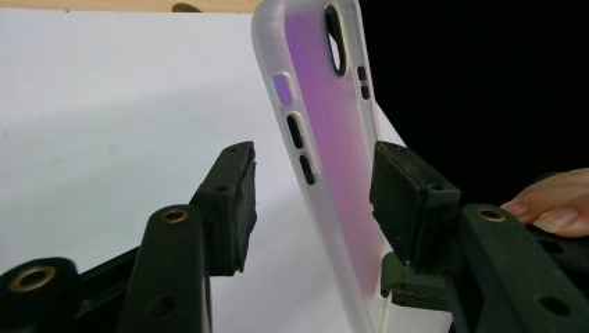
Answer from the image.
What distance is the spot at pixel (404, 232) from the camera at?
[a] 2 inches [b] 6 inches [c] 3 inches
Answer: c
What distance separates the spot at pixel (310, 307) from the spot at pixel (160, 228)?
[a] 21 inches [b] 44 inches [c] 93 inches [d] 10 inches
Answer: d
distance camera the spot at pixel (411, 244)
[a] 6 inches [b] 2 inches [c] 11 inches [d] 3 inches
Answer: d
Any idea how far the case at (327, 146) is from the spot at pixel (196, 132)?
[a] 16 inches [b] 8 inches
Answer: b
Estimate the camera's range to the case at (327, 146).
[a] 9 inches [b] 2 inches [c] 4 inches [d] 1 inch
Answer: c
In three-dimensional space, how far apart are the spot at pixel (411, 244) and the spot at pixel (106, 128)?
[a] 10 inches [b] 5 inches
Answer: a
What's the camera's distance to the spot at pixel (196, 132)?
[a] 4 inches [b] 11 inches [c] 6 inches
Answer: b
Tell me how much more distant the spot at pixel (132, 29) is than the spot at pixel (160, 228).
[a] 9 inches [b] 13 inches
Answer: a
